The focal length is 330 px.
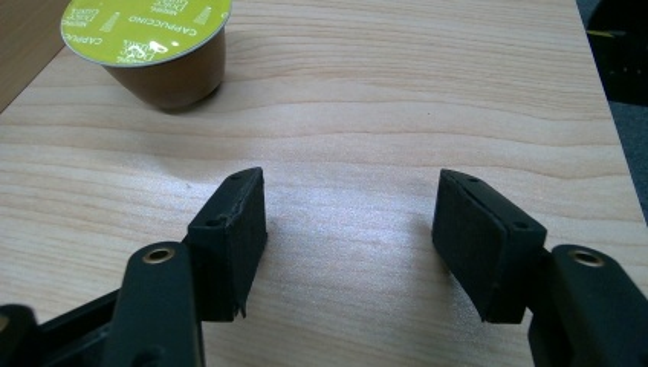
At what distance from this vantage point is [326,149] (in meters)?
0.124

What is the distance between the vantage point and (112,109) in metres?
0.133

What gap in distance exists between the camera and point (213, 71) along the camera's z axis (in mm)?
119

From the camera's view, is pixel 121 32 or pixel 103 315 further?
pixel 121 32

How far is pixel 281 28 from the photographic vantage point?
158mm

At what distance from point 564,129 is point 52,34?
21.9cm

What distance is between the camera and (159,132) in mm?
127

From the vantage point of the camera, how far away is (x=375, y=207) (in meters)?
0.112

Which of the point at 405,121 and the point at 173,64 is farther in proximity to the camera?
the point at 405,121

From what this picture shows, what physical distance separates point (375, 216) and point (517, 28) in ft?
0.412

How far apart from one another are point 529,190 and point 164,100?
13.5 centimetres

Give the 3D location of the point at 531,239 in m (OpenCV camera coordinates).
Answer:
(0.039, 0.010, 0.062)

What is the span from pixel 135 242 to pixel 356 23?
0.134 metres

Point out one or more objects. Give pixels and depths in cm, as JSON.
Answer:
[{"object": "coffee capsule", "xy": [144, 29], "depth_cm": 10.1}]

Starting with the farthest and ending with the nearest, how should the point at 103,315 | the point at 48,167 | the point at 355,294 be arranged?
the point at 48,167, the point at 355,294, the point at 103,315

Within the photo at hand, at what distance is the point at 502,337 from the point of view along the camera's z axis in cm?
9.3

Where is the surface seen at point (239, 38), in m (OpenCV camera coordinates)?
(-0.039, -0.068, 0.154)

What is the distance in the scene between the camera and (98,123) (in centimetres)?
12.9
